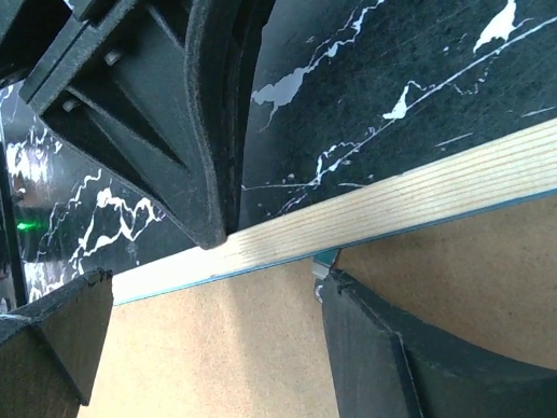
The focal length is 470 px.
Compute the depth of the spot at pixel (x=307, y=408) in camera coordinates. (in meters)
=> It's 0.170 m away.
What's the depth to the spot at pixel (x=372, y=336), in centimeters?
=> It's roughly 9.6 cm from the lens.
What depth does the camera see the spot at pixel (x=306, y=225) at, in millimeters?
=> I'd estimate 167 mm.
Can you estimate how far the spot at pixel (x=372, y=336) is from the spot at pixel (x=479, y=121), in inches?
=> Just about 2.8 in.
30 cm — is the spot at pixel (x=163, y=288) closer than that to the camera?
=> Yes
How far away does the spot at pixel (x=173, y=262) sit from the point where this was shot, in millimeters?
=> Approximately 231 mm.
